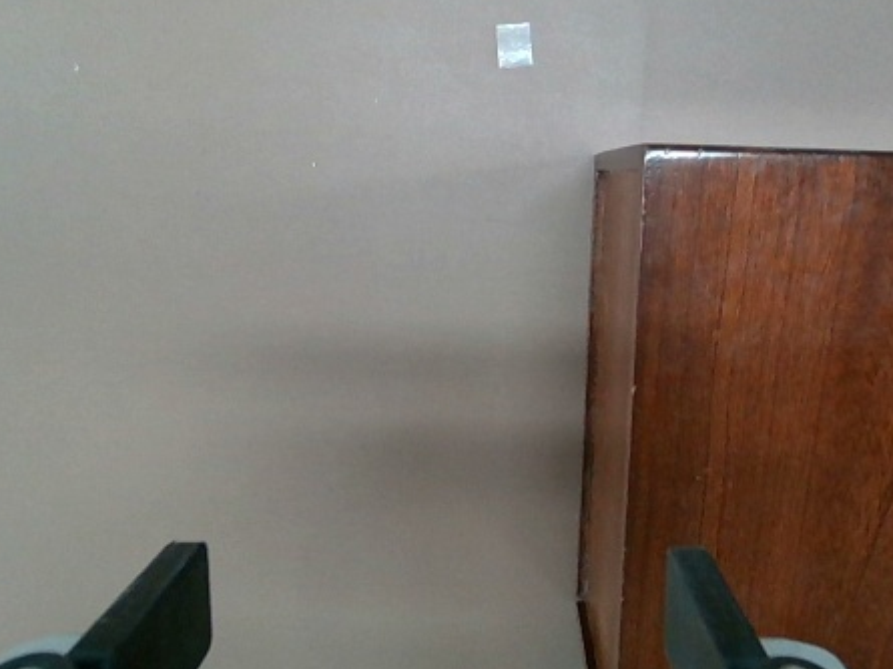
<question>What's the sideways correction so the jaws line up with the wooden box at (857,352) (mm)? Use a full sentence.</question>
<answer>For the fingers to line up with the wooden box at (857,352), the hand should shift 182mm right.</answer>
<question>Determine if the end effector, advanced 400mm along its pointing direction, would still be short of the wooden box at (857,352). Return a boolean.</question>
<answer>false</answer>
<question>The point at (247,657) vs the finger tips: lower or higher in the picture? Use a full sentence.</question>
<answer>The point at (247,657) is lower in the picture.</answer>
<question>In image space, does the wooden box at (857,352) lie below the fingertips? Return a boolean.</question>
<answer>False.</answer>
